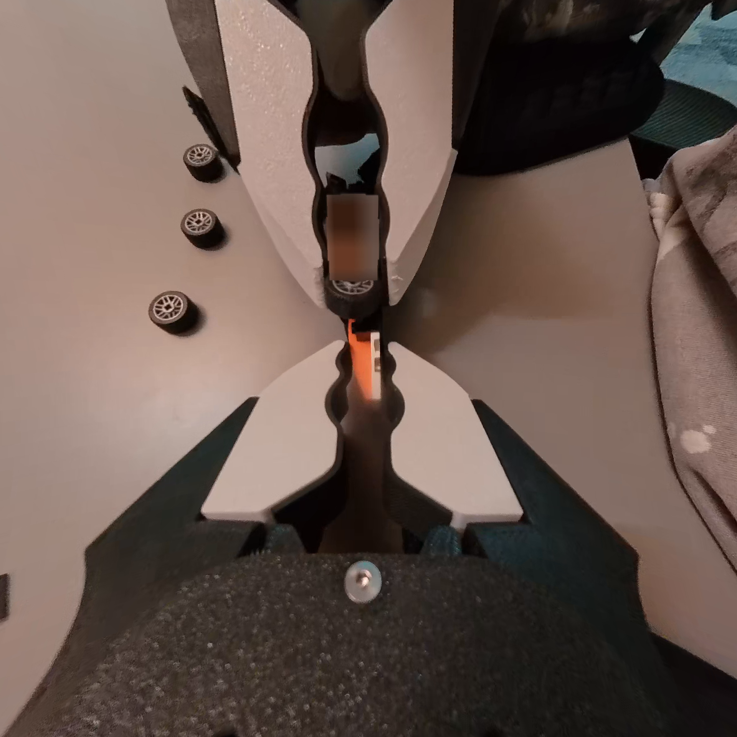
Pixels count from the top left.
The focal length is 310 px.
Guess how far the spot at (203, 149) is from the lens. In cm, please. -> 19.3 cm
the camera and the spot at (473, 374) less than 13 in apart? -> Yes
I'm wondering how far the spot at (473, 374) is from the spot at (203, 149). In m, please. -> 0.213 m
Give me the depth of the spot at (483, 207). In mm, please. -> 195 mm
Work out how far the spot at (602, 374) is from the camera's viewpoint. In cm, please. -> 16.0 cm
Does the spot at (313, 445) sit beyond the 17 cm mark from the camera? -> No
